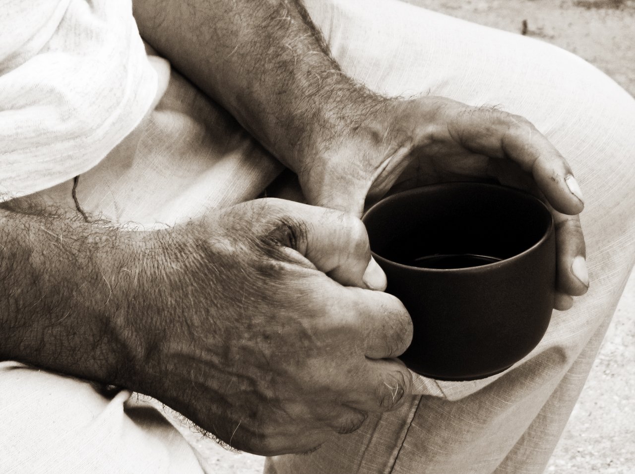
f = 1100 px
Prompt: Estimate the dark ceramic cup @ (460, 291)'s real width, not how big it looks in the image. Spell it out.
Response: nine centimetres

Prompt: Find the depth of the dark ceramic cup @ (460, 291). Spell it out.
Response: forty-seven centimetres

